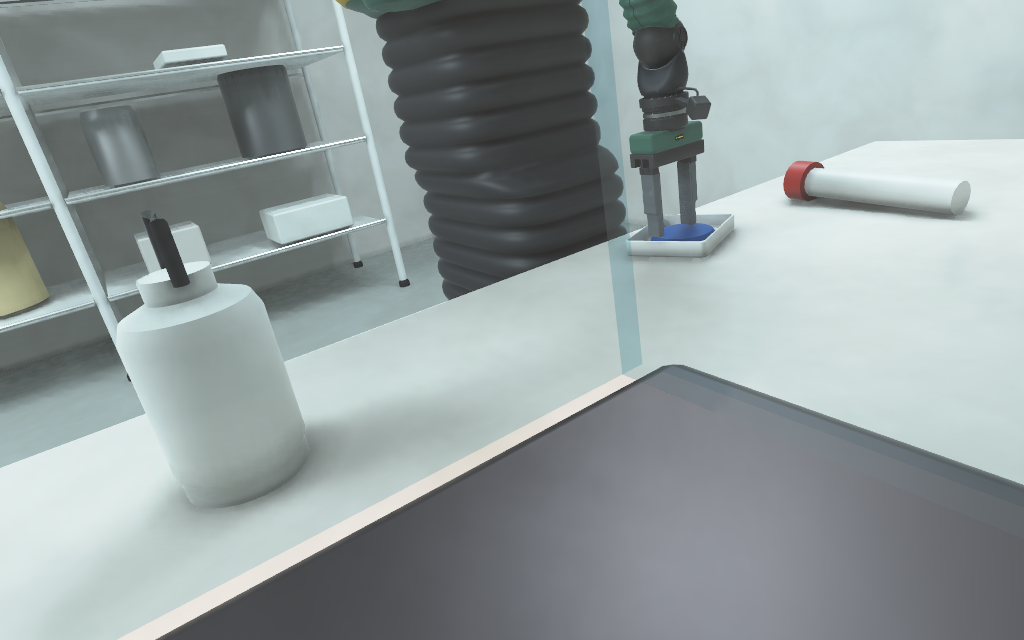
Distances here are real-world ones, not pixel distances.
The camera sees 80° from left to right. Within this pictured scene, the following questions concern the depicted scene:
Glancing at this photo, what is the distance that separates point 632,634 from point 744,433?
14.9 centimetres

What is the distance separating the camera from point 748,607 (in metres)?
0.239

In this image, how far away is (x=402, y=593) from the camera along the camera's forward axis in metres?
0.276

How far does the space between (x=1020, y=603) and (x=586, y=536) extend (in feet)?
0.540

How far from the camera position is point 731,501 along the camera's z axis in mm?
296

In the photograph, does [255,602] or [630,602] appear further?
[255,602]

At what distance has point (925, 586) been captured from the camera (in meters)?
0.235

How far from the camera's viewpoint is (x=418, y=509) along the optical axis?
33.0 centimetres

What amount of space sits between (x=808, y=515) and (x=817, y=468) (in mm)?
37

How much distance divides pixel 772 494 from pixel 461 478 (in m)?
0.165

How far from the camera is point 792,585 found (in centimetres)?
24.6

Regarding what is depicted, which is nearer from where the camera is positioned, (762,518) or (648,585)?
(648,585)

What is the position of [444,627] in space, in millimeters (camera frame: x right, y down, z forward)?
(-28, 129, 255)

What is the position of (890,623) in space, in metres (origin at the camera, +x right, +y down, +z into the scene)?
(0.139, 0.111, 0.223)

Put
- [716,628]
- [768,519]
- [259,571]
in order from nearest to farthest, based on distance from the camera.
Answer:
[716,628]
[768,519]
[259,571]

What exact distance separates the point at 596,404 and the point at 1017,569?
222 millimetres

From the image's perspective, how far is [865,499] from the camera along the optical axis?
11.12 inches

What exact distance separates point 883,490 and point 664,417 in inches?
4.75

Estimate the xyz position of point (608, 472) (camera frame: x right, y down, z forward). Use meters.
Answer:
(0.053, 0.083, 0.332)

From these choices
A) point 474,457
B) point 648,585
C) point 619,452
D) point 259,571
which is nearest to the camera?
point 648,585

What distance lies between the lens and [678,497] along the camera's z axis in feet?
0.999

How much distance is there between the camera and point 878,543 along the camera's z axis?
0.846 feet
